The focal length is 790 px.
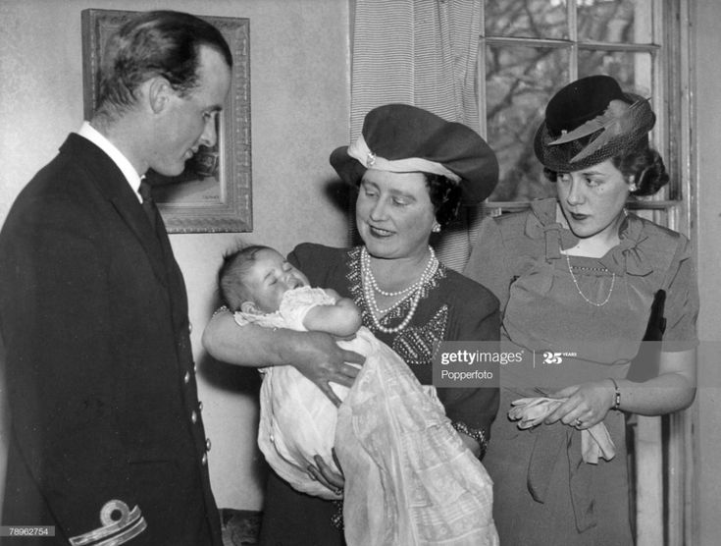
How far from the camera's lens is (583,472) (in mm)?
1808

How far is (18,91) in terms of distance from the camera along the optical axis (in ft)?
7.29

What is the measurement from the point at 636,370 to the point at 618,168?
18.6 inches

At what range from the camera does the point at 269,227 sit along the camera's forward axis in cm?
254

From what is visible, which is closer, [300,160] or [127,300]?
[127,300]

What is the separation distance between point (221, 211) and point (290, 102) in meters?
0.42

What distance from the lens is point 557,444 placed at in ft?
5.94

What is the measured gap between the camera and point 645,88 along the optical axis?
289cm

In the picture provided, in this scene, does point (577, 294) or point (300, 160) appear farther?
point (300, 160)

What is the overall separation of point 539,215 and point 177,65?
3.23 feet

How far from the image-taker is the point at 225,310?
1.65 meters

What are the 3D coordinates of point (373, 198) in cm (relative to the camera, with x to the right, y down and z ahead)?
(3, -15, 163)

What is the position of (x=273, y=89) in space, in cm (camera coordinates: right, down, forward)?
(-28, -58, 251)

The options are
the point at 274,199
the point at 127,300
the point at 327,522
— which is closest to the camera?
the point at 127,300

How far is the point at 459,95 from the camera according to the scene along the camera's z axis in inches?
98.5

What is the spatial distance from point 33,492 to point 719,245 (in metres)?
2.47

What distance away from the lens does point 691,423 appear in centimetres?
288

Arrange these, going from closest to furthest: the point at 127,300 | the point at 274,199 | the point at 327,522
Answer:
1. the point at 127,300
2. the point at 327,522
3. the point at 274,199

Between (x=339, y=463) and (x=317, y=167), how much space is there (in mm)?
1331

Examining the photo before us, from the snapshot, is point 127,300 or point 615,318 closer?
point 127,300

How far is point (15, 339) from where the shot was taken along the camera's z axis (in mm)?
1103

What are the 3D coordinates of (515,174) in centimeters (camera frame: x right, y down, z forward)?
(54, -35, 275)

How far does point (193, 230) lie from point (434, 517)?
4.44ft
